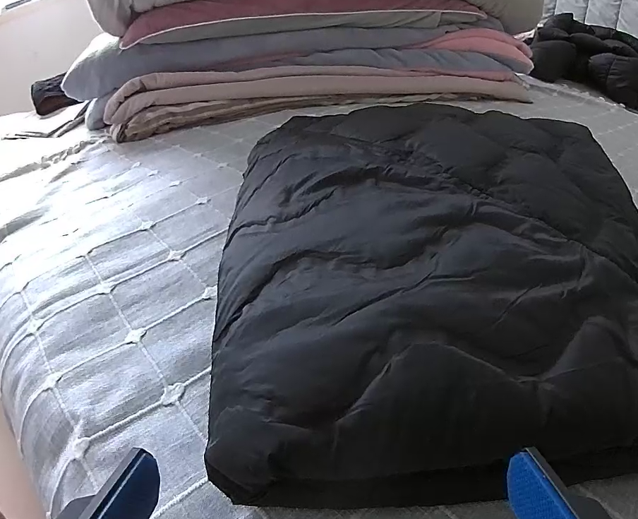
Input: Can you tell if the large pillow at (306,12) is more than 200 centimetres away from the camera? (Y/N)
Output: N
Input: The black puffer coat at (440,308) is how far from the camera, in centimetres?
Output: 18.2 centimetres
Input: Camera-to-grey checked bedspread at (109,294) range, in centimetres?
Output: 34.5 centimetres
Input: Can you tell me whether the point at (205,219) or the point at (213,486) is closer to the camera?
Output: The point at (213,486)
